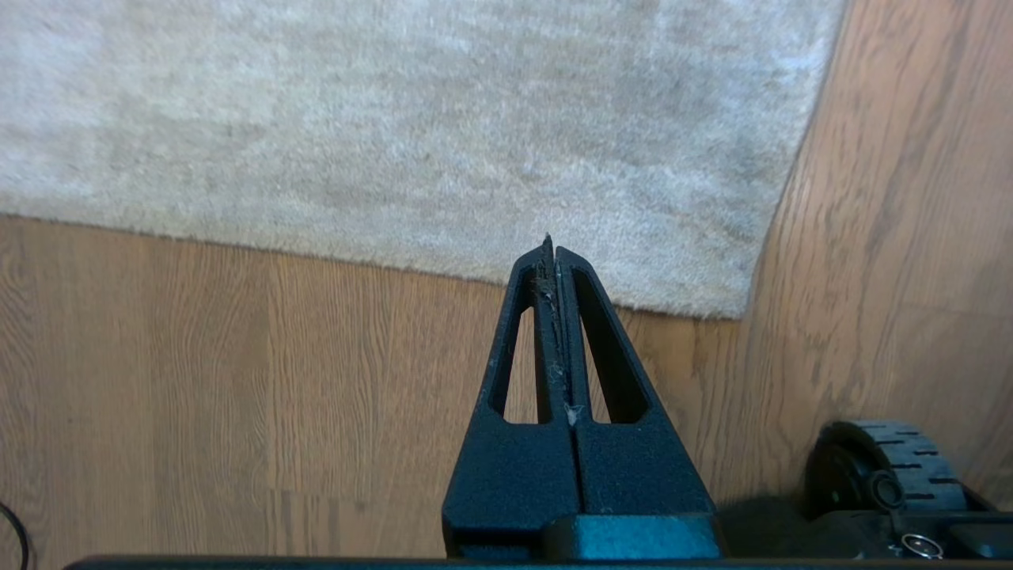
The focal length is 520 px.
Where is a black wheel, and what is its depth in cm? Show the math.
Pixel: (849, 476)
Edges: (806, 470), (948, 463)
Size in the image = √((948 - 806)² + (470 - 463)²) = 142 px
Physical size ≈ 12.9 cm
Depth = focal length × physical size / size in the image = 520 × 12.9 / 142 = 47.2 cm
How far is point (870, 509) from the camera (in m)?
0.392
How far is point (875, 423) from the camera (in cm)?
49.2
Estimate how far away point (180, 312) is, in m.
0.548
